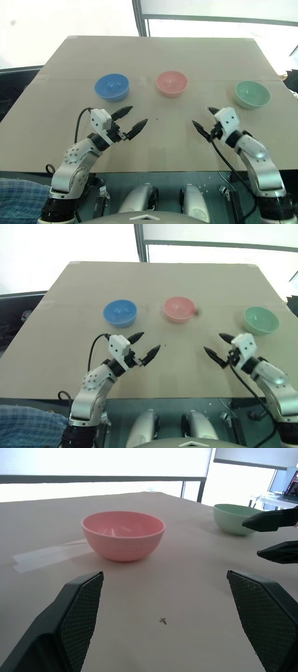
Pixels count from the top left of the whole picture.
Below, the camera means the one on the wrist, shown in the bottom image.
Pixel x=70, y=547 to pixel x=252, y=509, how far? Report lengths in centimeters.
~49.5 centimeters.
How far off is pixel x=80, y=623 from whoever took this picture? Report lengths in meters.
~0.072 meters.
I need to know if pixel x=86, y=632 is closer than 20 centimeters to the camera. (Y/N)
Y.
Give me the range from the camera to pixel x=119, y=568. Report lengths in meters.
~0.305 meters.
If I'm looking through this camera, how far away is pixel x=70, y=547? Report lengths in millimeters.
~360 millimeters.
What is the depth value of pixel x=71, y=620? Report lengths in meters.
~0.064 meters.
